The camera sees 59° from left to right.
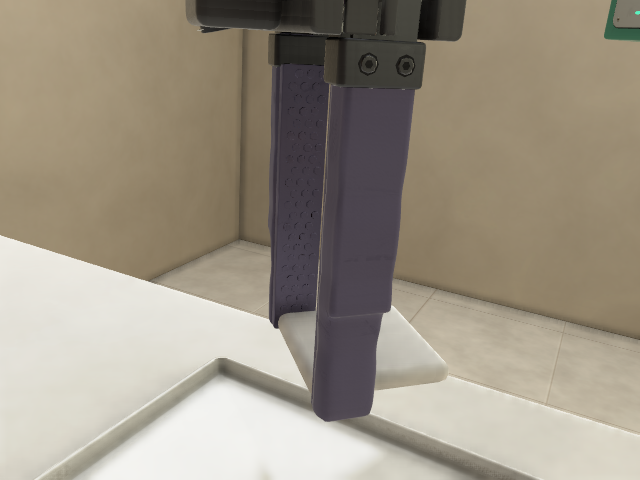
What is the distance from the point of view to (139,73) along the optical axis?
196.7 cm

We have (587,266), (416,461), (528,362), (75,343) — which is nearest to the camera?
(416,461)

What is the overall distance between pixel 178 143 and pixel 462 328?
1.277 meters

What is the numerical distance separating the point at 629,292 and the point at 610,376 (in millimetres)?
372

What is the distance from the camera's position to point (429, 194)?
225.6cm

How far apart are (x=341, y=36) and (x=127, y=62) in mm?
1969

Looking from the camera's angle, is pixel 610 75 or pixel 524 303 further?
pixel 524 303

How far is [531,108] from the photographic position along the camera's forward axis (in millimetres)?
2001

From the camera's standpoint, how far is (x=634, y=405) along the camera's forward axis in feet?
5.439

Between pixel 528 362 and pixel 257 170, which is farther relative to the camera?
pixel 257 170

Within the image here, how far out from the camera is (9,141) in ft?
5.224

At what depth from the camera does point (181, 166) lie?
2.265 metres

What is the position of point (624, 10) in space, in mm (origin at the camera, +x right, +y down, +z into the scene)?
(284, -214, 533)

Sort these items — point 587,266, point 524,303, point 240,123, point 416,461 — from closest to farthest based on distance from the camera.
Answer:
point 416,461 < point 587,266 < point 524,303 < point 240,123

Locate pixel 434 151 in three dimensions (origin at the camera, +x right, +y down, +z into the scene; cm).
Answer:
(44.1, -34.1, 220.1)

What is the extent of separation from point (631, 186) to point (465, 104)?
0.630 meters

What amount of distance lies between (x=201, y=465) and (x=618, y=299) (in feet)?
6.931

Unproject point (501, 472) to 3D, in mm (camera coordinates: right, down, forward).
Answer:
(79, 101, 249)

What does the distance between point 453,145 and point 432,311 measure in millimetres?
632

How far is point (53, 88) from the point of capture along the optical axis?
168.1cm

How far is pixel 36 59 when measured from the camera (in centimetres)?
161.3

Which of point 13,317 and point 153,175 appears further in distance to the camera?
point 153,175

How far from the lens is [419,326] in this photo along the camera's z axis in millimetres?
2033
